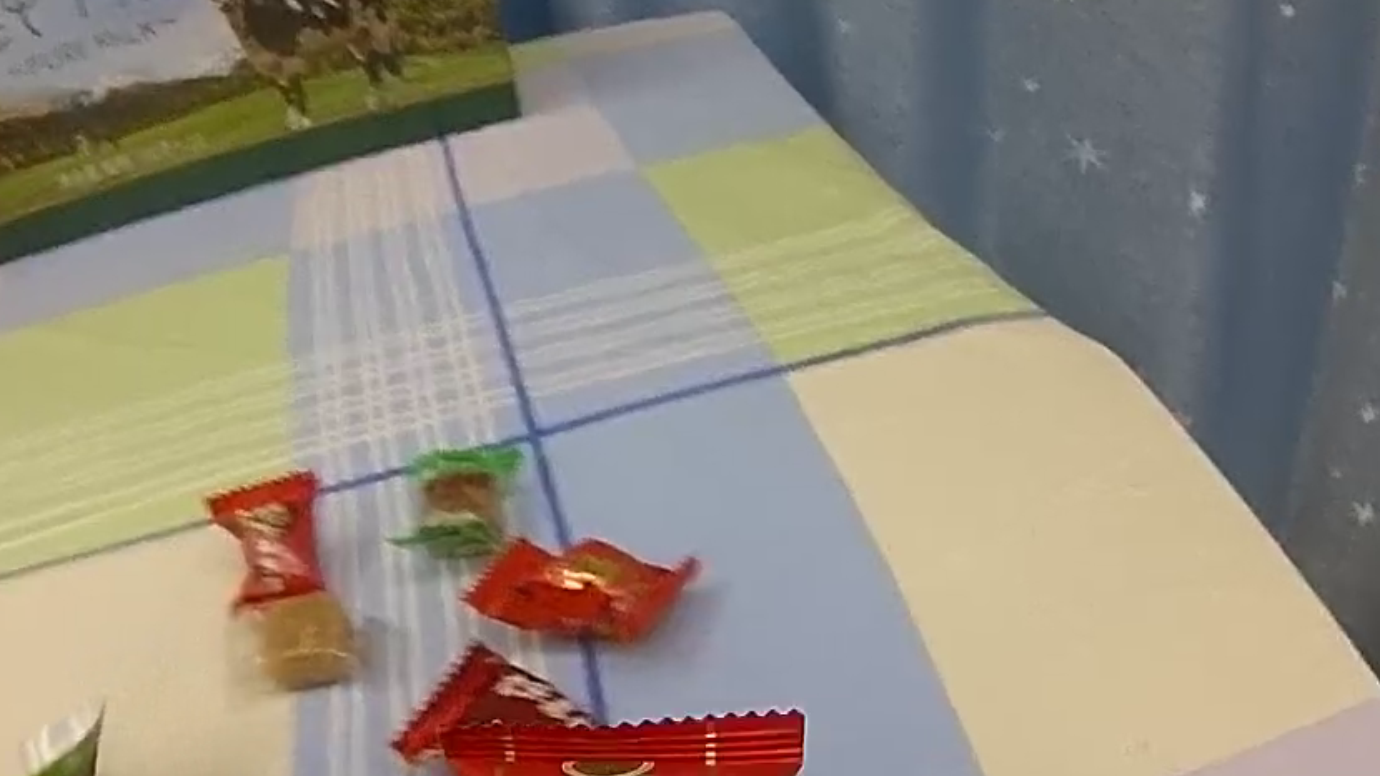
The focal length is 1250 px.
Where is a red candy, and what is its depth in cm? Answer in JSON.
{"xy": [595, 586], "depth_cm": 28.5}
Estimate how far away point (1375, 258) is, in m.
0.82
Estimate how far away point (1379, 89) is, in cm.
72.3
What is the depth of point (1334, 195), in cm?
78.4
